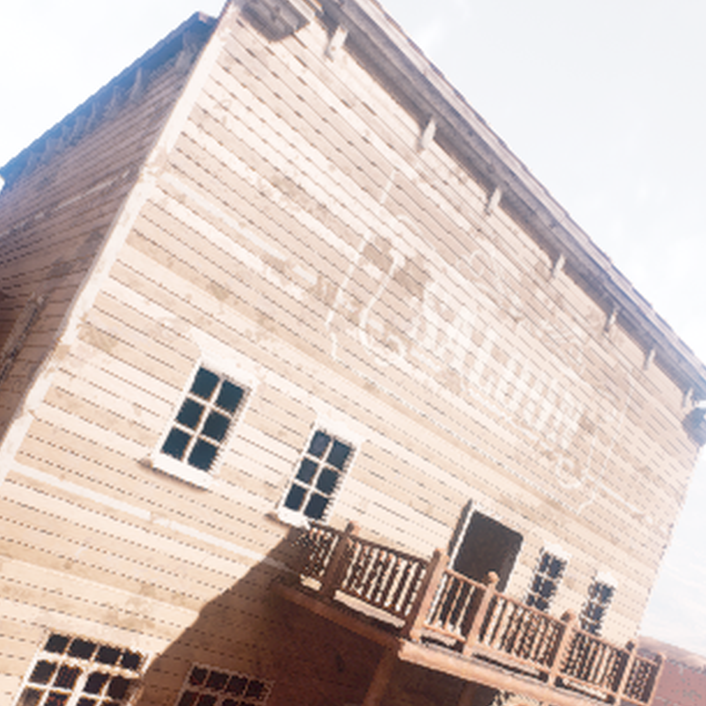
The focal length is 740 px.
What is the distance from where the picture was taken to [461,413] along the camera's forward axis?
13.1 meters

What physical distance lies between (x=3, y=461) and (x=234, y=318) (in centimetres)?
337

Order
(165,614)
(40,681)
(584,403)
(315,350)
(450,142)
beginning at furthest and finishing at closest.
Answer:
1. (584,403)
2. (450,142)
3. (315,350)
4. (165,614)
5. (40,681)

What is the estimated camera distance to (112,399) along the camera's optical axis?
9799 millimetres

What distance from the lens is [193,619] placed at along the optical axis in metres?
10.3

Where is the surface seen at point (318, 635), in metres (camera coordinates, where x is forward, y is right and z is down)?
(11.38, -0.54, 4.49)

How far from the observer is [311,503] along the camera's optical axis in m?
16.1

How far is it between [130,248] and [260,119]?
2.60m

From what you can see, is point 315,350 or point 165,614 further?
point 315,350

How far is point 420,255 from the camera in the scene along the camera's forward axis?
12.5 m

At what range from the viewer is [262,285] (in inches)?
431

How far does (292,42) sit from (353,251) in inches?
111

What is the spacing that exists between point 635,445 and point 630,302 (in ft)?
10.6

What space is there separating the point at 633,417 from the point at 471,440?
16.3 feet

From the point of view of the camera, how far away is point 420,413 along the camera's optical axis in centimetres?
1251

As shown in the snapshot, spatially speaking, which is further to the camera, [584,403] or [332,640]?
[584,403]

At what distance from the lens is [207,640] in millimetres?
10385

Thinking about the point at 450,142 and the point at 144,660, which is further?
the point at 450,142

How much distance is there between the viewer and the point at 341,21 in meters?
11.6

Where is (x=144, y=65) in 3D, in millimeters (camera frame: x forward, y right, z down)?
(12415, -2947, -4093)

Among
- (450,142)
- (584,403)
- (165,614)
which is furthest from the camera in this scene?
(584,403)

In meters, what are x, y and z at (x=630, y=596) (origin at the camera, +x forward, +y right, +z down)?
(16.06, 6.53, 5.69)

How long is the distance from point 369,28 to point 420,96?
3.98 feet
